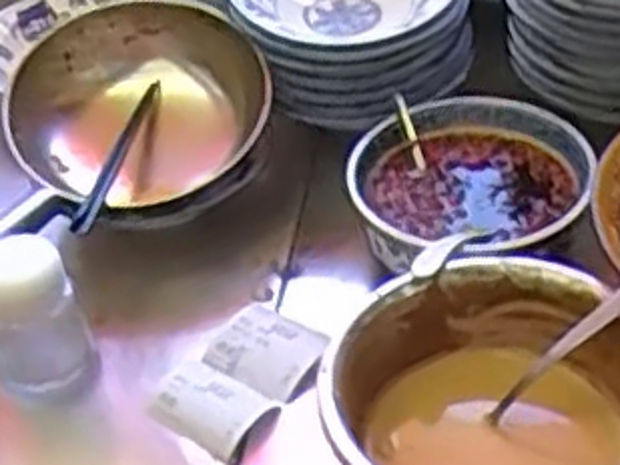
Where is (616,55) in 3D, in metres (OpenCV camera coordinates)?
(0.245, -0.142, 1.000)

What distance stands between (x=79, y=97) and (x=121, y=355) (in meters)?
0.239

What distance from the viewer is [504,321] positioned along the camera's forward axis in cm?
83.8

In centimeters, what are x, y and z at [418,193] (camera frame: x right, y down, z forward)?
(8.2, -3.0, 94.8)

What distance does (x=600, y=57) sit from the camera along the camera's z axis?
101.0cm

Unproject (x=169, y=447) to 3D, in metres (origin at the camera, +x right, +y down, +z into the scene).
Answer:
(-0.096, 0.148, 0.847)

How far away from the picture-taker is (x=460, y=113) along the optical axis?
3.261 ft

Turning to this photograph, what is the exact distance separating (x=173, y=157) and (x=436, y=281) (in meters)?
0.296

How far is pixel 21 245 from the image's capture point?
885 mm

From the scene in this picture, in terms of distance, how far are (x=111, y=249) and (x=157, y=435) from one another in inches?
7.63

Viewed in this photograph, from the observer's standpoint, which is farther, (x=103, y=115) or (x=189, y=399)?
(x=103, y=115)

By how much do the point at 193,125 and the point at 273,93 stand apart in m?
0.072

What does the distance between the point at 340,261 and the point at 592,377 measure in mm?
254

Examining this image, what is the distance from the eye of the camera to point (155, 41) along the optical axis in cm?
105.8

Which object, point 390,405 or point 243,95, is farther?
point 243,95

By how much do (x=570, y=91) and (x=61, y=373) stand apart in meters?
0.478

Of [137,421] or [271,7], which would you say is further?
[271,7]

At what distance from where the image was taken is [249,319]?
2.995 ft

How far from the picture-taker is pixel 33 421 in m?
0.874

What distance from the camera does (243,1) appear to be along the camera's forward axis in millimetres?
1045

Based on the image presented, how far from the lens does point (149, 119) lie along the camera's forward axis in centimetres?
105.2
